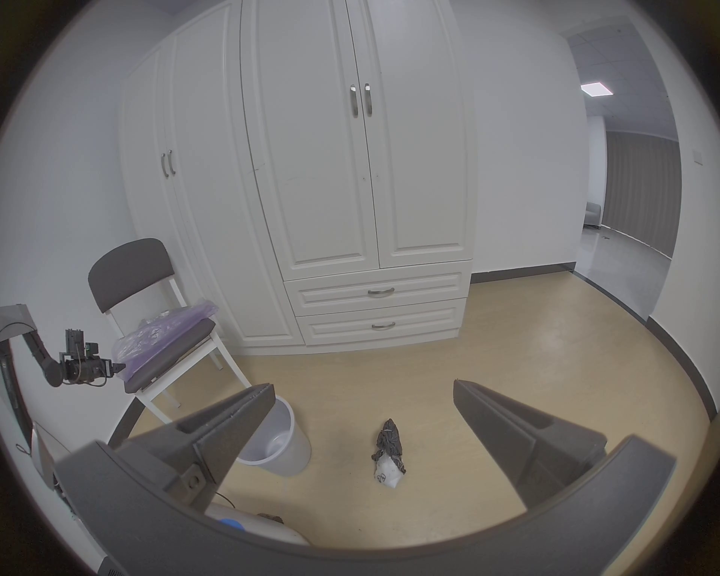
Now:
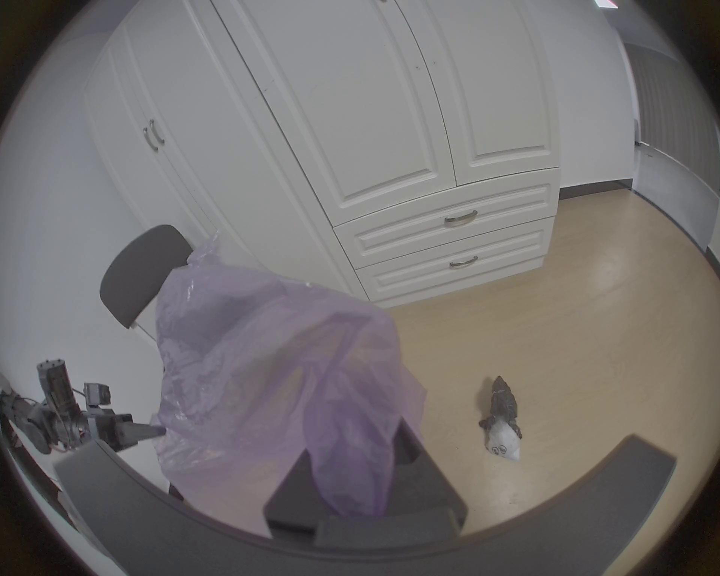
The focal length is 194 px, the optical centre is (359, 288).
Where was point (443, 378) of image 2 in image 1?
[349, 416]
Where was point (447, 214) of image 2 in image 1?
[371, 288]
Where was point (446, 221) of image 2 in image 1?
[369, 292]
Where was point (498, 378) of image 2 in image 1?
[389, 420]
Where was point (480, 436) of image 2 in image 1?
[372, 467]
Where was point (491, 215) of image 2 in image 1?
[407, 293]
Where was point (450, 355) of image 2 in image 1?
[359, 398]
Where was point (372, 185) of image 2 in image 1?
[317, 258]
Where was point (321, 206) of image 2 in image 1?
[278, 264]
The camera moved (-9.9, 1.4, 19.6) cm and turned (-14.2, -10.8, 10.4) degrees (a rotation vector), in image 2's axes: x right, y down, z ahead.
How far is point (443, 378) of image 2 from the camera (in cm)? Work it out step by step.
Same point in image 1: (349, 416)
Lens distortion: too large to triangulate
Depth by eye ≈ 56.7 cm
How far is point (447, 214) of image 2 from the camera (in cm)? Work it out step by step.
Same point in image 1: (371, 288)
Lens distortion: too large to triangulate
Depth by eye ≈ 55.0 cm
